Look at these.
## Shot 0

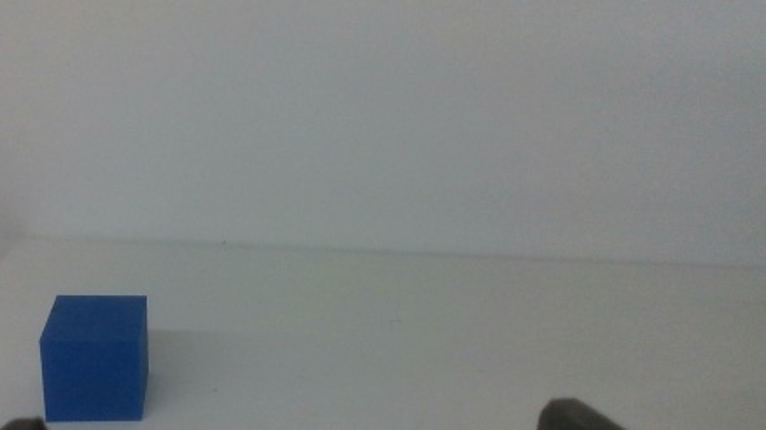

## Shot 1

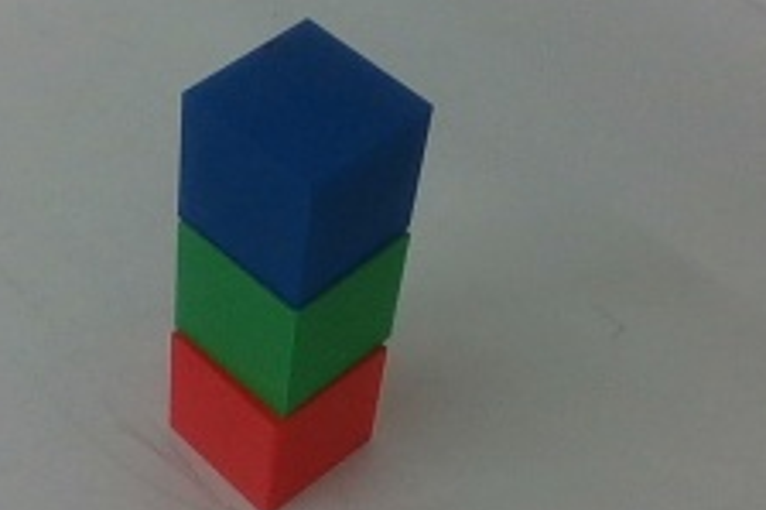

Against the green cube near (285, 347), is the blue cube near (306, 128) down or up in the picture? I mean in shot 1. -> up
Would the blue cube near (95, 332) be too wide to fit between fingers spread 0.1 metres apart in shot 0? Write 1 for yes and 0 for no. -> 0
